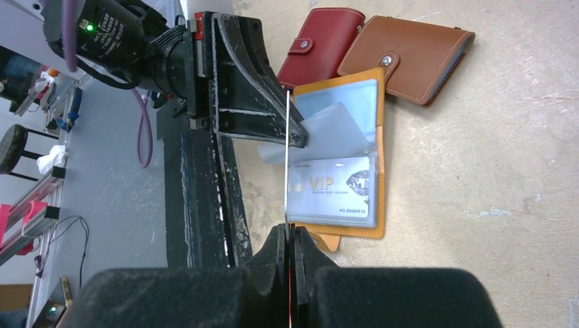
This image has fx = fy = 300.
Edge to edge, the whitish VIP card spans 5.4 cm.
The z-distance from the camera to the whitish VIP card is 28.5 cm.
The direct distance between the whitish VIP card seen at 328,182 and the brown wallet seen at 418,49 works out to 14.7 cm.
